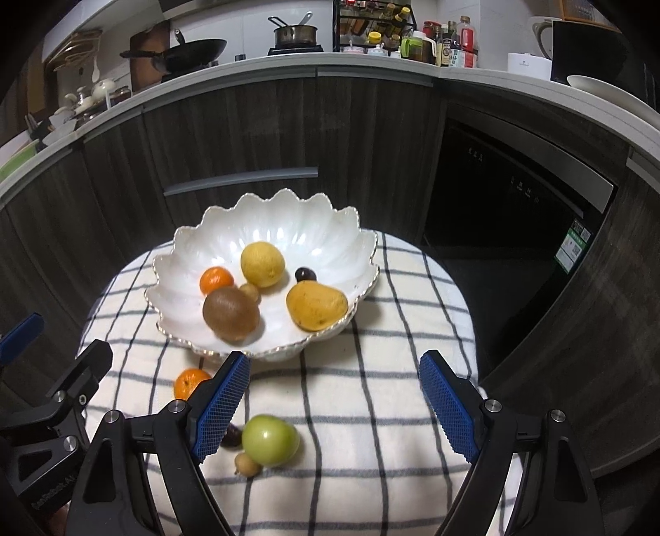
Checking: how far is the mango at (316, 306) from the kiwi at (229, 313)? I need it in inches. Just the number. 3.5
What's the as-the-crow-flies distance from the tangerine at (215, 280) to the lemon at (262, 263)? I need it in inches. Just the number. 2.5
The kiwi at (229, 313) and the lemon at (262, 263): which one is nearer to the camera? kiwi
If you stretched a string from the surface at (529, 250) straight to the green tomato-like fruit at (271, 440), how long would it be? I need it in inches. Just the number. 20.7
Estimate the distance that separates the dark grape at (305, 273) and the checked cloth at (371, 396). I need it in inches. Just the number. 6.4
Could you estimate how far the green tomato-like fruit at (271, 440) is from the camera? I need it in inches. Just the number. 6.6
